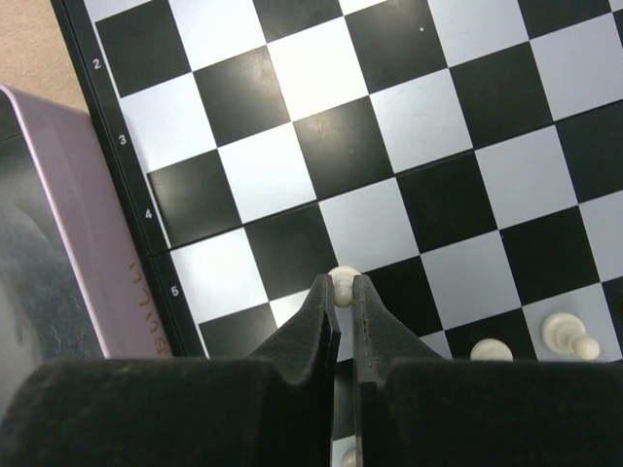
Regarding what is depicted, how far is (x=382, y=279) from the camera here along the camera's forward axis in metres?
0.164

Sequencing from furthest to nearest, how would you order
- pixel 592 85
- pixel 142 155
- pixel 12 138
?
pixel 12 138
pixel 142 155
pixel 592 85

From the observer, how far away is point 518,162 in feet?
0.506

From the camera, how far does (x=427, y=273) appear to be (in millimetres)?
162

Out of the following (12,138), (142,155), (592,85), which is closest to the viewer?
(592,85)

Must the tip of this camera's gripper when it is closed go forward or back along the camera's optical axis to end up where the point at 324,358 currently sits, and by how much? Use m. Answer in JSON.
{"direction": "back", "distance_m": 0.072}

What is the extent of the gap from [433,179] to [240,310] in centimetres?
9.3

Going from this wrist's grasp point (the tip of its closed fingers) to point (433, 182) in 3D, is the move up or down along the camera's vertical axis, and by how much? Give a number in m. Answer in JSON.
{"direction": "up", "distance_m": 0.037}

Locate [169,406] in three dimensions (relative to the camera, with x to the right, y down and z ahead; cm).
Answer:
(-1.1, 1.3, 3.2)

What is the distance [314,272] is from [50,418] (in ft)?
0.451

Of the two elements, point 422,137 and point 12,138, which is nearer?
point 422,137

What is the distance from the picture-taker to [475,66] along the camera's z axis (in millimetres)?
155

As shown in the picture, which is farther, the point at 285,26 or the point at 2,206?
the point at 2,206

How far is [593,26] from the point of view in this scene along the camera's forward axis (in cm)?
14.8

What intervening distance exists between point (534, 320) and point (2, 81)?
0.820 ft

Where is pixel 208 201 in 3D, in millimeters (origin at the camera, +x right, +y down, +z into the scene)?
(-41, -13, 173)

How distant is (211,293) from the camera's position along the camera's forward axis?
17.5cm

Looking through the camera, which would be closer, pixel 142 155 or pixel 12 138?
pixel 142 155

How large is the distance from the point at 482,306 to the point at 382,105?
0.087m

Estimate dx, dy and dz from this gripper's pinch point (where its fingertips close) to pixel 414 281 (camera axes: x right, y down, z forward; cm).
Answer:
(2.9, 0.1, 1.4)

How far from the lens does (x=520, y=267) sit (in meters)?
0.156

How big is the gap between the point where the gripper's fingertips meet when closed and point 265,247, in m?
0.039

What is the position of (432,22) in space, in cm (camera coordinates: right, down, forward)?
(4.6, -7.9, 15.6)

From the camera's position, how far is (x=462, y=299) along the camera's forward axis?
160mm

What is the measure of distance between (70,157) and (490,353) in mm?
172

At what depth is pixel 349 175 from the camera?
164 millimetres
